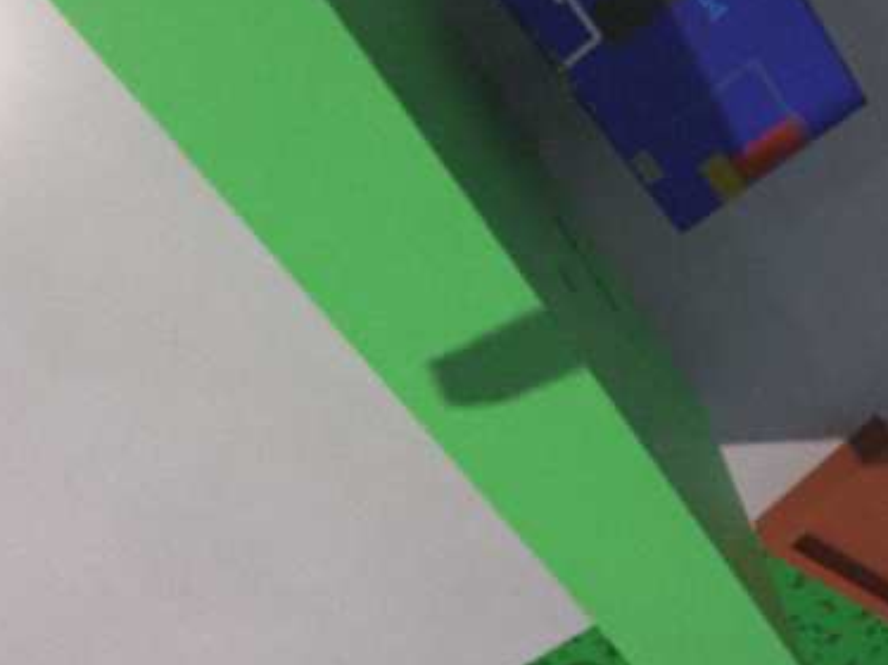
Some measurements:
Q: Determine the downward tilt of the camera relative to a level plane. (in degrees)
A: 59
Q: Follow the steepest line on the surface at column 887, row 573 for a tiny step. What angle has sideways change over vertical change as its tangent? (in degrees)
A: 89
